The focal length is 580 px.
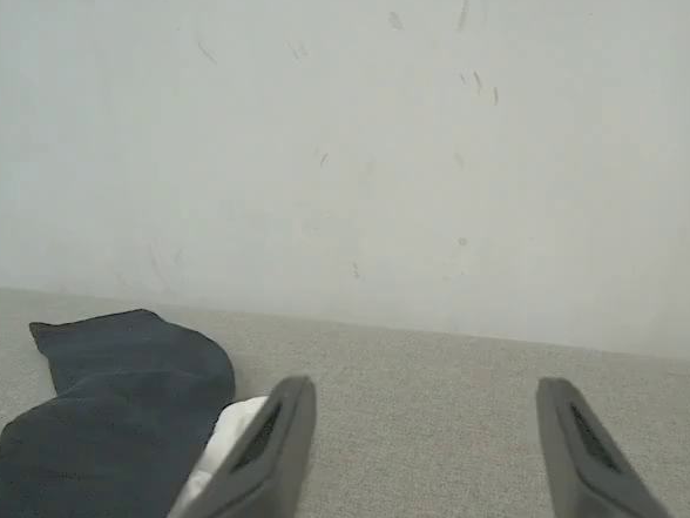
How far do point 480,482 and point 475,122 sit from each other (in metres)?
0.367

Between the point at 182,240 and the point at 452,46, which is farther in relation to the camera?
the point at 182,240

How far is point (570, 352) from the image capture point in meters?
0.482

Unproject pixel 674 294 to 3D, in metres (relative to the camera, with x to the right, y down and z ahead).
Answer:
(0.350, 0.036, 0.579)

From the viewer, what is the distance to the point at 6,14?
696mm

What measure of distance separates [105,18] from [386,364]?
47.4 centimetres

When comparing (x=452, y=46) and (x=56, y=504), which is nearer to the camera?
(x=56, y=504)

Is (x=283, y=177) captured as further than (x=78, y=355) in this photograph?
Yes

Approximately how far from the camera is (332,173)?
0.649 m

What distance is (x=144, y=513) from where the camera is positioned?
0.888ft

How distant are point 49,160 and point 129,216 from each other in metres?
0.112

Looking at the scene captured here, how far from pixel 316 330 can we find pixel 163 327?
12.9 centimetres

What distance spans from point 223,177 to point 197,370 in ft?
1.065

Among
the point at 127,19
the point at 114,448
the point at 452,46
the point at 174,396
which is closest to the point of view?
the point at 114,448

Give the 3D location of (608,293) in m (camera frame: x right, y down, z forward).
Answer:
(0.286, 0.036, 0.601)

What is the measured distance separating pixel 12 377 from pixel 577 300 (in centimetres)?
53.3

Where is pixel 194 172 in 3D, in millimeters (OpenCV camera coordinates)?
(-170, -96, 704)

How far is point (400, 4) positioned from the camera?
0.556 meters

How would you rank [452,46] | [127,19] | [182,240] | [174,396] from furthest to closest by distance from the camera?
[182,240] > [127,19] > [452,46] > [174,396]

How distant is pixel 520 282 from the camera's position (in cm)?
62.9

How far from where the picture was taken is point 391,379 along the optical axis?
442 mm

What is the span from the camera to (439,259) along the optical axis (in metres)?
0.650

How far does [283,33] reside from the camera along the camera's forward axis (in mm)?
604
